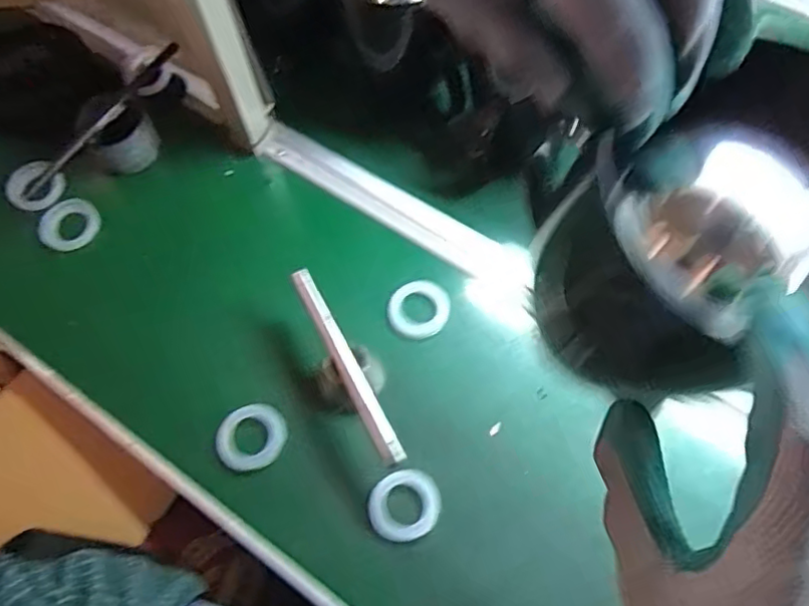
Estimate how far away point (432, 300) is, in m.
0.63
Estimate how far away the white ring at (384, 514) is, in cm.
55.1
